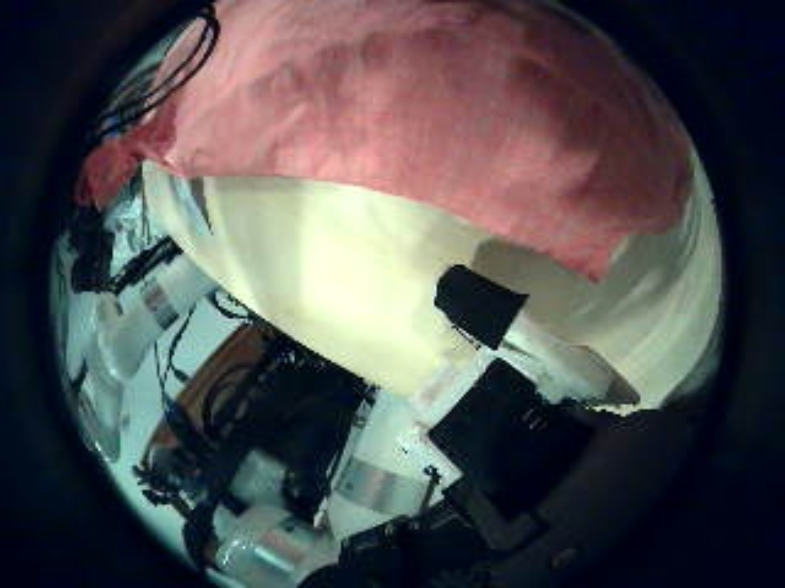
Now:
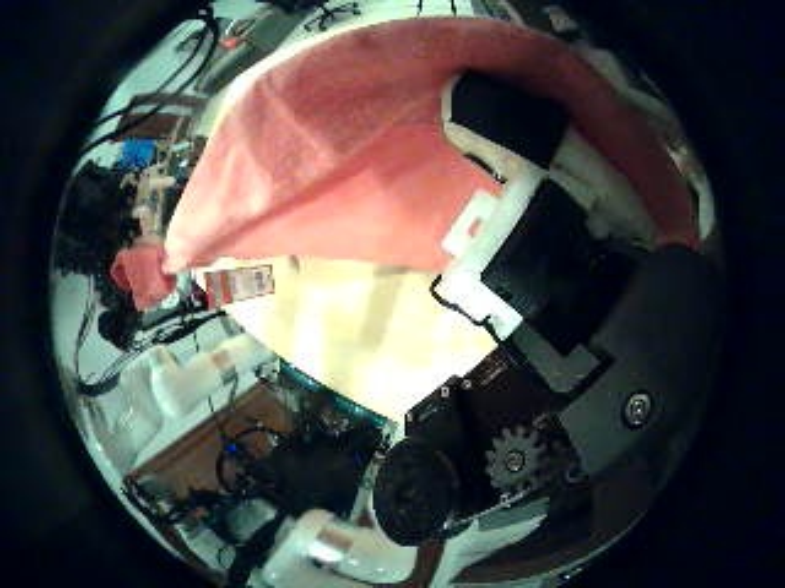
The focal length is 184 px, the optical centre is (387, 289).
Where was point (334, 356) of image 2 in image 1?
[250, 266]
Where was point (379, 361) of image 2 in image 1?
[315, 267]
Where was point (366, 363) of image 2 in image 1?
[296, 275]
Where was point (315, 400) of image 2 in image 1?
[279, 336]
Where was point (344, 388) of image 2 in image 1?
[285, 324]
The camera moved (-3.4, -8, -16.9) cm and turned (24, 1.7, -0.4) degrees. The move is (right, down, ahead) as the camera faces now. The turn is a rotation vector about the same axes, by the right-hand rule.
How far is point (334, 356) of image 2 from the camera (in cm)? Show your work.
In image 1: (250, 266)
Lens distortion: too large to triangulate
Depth ≈ 30.2 cm
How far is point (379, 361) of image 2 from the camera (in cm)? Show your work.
In image 1: (315, 267)
Lens distortion: small
Without the rotation = (315, 267) rotated by (-24, -1.7, 0.4) degrees = (305, 346)
Disparity in x = 305 - 379 = -74 px
Pixels from centre = 305 - 387 = -82 px
Depth = (focal length × move right - pixels from centre × move ahead) / disparity = (184 × (-3.4) - (-82) × (-16.9)) / (-74) = (-625.6 - 1385.8) / (-74) = -2011.4 / (-74) = 27.2 cm
